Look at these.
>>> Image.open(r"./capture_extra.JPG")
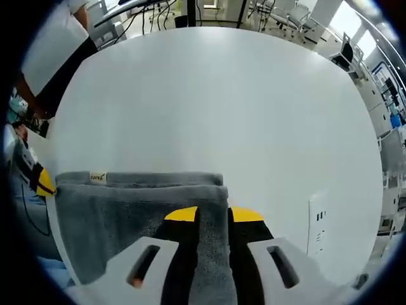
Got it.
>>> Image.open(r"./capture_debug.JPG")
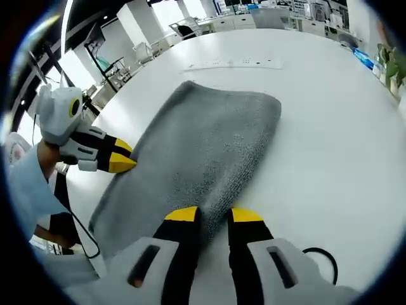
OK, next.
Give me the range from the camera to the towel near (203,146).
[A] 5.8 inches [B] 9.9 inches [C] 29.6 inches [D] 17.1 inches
[A] 5.8 inches
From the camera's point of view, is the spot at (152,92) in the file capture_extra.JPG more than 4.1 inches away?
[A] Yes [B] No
[A] Yes
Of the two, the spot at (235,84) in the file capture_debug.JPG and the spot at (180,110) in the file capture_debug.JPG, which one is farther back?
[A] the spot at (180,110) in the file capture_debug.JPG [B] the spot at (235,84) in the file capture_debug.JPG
[B] the spot at (235,84) in the file capture_debug.JPG
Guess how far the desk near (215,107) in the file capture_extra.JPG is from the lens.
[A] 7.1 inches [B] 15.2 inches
[A] 7.1 inches
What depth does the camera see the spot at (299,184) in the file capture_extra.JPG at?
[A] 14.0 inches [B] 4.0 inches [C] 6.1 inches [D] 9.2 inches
[C] 6.1 inches
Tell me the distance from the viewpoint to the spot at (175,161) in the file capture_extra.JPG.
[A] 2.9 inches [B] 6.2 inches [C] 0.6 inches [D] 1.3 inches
[B] 6.2 inches
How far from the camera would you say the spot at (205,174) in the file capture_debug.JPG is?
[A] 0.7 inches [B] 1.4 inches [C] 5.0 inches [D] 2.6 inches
[C] 5.0 inches
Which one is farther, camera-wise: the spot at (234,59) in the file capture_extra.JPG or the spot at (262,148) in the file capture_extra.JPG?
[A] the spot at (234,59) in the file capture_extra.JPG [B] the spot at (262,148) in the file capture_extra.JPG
[A] the spot at (234,59) in the file capture_extra.JPG
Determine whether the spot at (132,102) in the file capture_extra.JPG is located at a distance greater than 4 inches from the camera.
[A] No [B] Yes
[B] Yes
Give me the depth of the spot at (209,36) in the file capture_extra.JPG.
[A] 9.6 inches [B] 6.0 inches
[A] 9.6 inches
